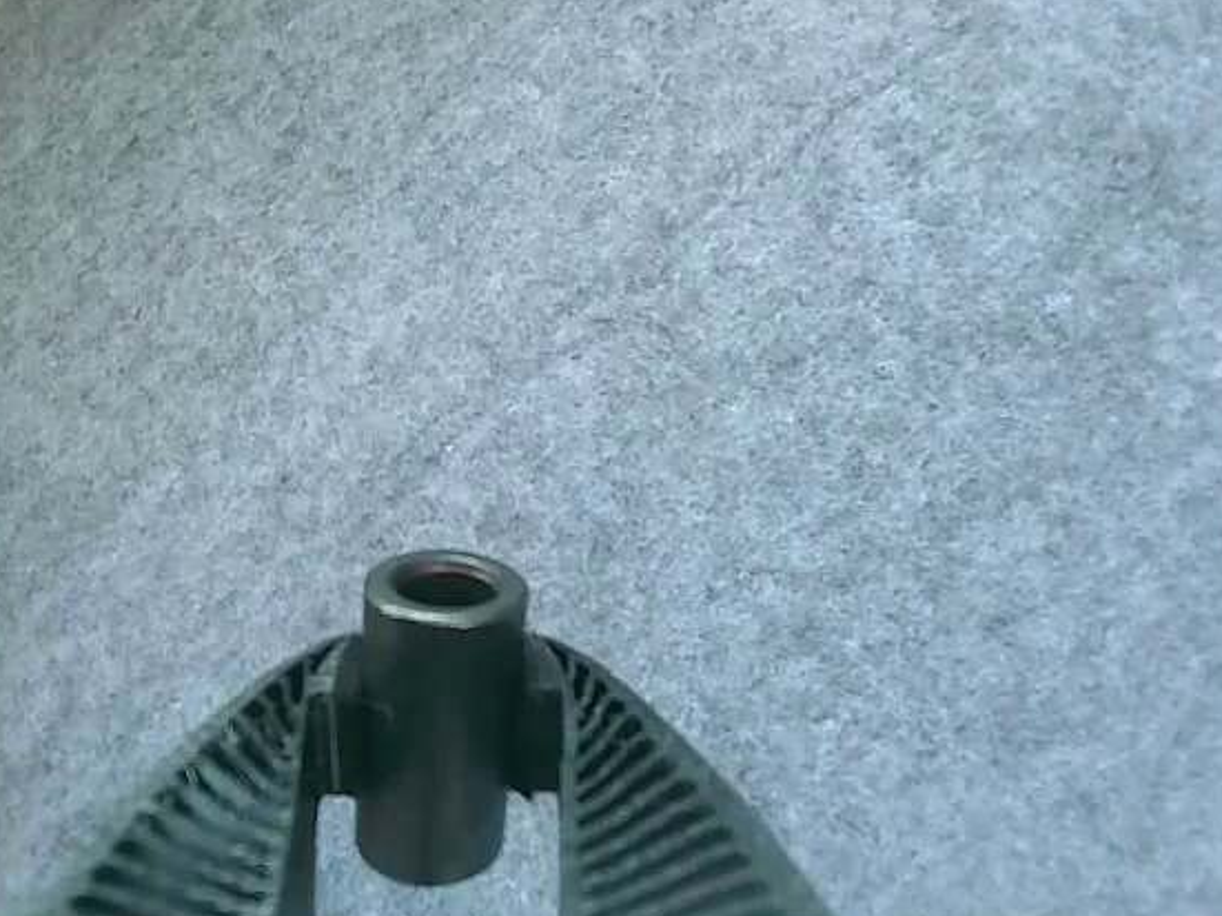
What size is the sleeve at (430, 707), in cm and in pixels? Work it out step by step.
Actual size ~ 3.8 cm
Edge pixels: (427, 551), (435, 883)
Apparent size = sqrt((435 - 427)**2 + (883 - 551)**2) = 332 px
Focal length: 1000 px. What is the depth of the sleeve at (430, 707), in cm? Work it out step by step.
Distance from the camera = focal length * actual size / apparent size = 1000 * 3.8 / 332 = 11.4 cm
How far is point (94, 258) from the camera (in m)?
0.260
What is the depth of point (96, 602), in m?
0.225
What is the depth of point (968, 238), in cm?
18.8
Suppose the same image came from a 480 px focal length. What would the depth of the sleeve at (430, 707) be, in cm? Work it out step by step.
Distance from the camera = focal length * actual size / apparent size = 480 * 3.8 / 332 = 5.5 cm
